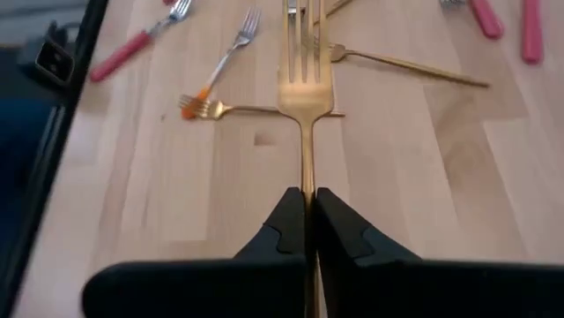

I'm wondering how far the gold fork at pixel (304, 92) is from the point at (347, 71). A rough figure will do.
Roughly 241 millimetres.
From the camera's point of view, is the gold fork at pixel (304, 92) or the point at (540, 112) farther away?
The point at (540, 112).
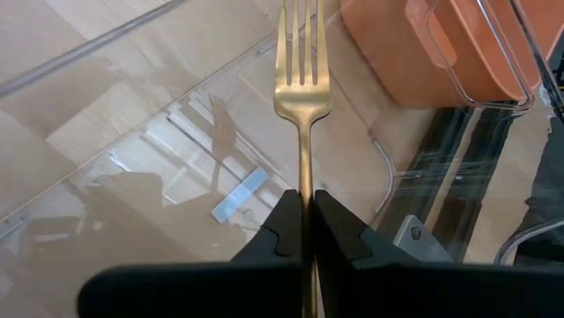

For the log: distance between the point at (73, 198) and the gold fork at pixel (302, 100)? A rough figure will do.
Roughly 113 millimetres.
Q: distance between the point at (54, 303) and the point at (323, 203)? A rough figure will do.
Roughly 125 millimetres.
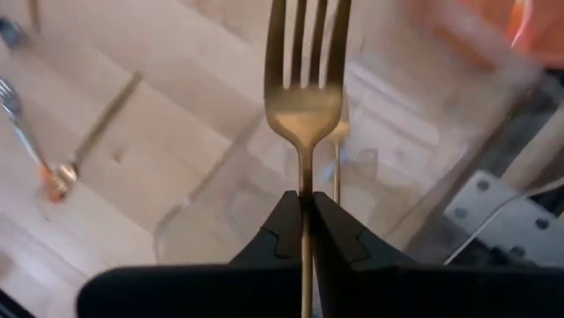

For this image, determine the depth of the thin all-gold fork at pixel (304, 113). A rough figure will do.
Roughly 109 millimetres.
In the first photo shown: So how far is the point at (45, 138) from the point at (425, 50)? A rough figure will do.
Roughly 465 millimetres.
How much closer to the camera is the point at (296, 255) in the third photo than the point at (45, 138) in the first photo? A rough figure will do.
282 millimetres.
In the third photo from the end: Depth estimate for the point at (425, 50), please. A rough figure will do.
Roughly 332 millimetres.
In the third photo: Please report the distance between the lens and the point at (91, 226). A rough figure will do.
Roughly 337 millimetres.
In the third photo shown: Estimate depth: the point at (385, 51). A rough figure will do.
Roughly 269 millimetres.
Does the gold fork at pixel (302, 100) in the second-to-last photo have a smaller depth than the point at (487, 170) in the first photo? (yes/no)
Yes.
